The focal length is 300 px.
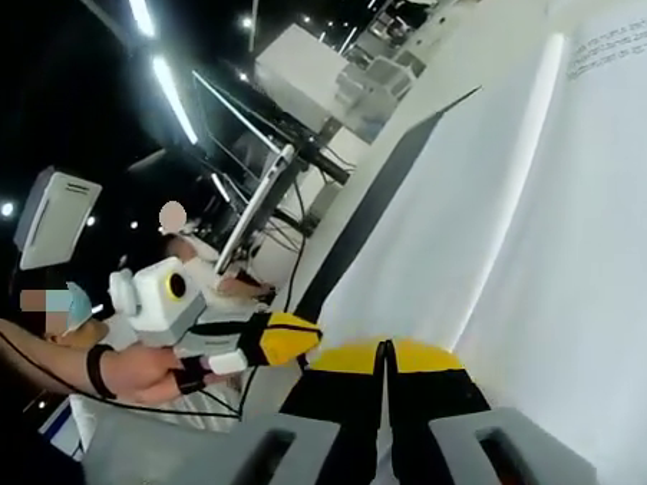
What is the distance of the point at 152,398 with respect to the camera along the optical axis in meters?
0.251

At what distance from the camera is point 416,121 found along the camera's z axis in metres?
0.396

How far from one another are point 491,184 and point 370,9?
538.6 centimetres

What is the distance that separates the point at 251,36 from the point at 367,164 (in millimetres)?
4366

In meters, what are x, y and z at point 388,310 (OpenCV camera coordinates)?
(0.037, 0.040, 0.172)

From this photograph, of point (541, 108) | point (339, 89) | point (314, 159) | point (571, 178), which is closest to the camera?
point (571, 178)

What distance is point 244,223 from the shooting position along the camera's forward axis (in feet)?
1.690

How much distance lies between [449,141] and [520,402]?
0.229 metres

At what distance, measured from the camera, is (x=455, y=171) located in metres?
0.196

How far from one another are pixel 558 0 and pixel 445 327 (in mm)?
369

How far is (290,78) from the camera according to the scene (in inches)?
156.95

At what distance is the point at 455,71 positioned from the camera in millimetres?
379

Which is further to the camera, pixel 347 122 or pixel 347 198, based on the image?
pixel 347 122

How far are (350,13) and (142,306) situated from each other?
17.836 ft

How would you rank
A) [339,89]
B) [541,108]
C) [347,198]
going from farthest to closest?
[339,89] → [347,198] → [541,108]

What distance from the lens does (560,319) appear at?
67mm

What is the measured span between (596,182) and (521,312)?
5.5 cm

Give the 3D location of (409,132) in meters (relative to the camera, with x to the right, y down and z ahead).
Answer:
(0.118, -0.153, 0.391)

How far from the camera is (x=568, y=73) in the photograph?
0.110m

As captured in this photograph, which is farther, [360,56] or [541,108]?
[360,56]

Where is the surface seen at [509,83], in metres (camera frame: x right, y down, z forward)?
(0.147, -0.128, 0.186)

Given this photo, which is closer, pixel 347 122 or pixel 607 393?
pixel 607 393

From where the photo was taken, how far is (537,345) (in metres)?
0.070
